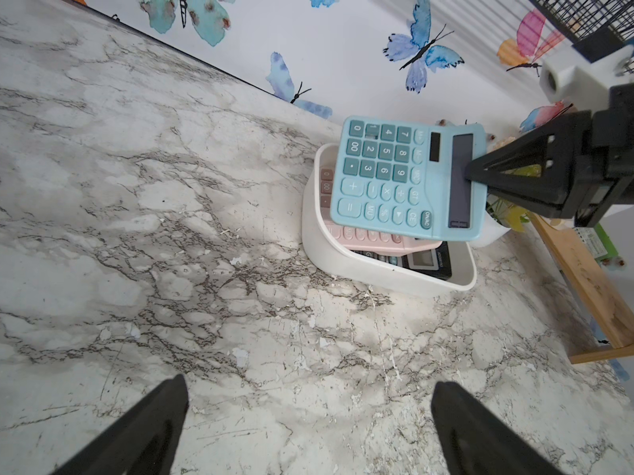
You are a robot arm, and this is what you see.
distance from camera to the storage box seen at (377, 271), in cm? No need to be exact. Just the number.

30

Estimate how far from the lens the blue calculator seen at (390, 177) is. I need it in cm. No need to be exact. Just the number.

25

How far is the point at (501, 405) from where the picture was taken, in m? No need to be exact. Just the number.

0.36

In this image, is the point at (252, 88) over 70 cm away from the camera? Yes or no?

no

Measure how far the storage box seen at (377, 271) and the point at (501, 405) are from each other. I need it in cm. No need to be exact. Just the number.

25

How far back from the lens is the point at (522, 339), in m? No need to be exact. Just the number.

0.45

